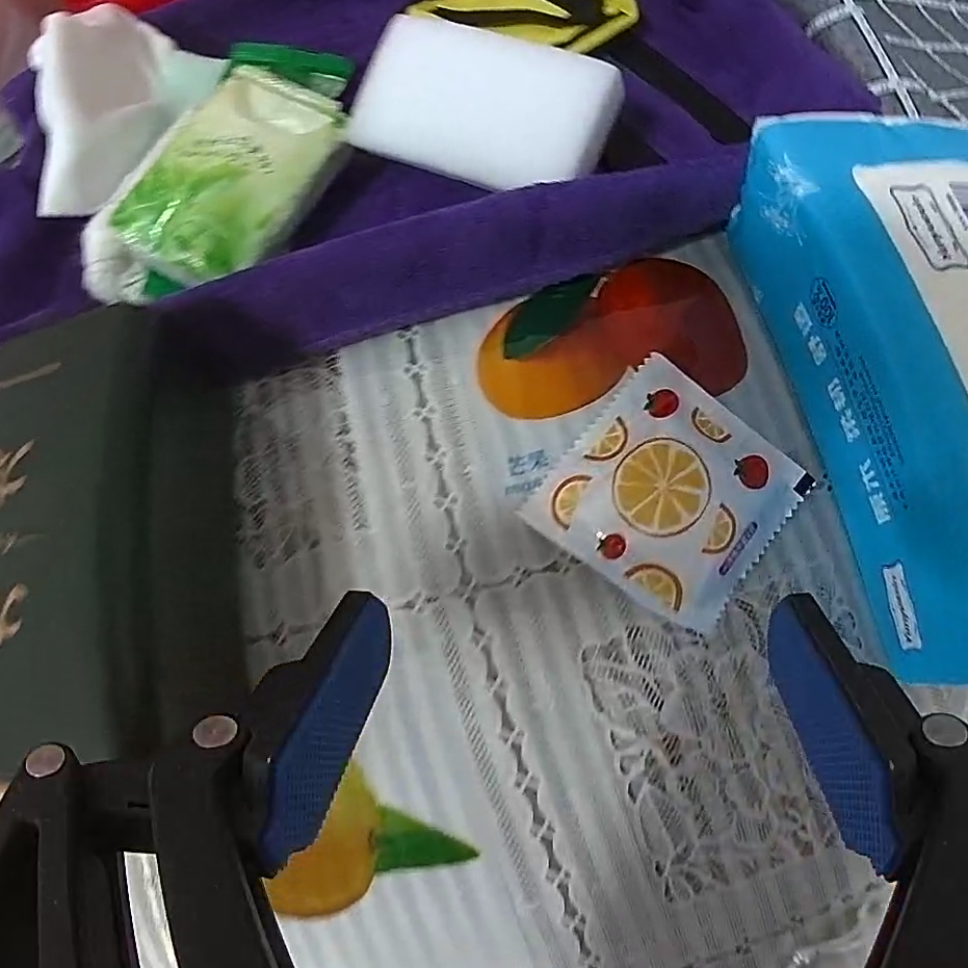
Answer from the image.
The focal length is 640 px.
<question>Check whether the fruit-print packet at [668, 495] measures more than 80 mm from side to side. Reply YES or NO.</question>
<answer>NO.</answer>
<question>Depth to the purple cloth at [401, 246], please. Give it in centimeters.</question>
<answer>Depth: 16.3 cm.</answer>
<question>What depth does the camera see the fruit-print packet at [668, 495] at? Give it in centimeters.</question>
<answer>It's about 17.5 cm away.</answer>
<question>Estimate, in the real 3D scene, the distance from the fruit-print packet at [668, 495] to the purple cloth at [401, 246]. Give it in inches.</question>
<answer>About 3.9 in.</answer>
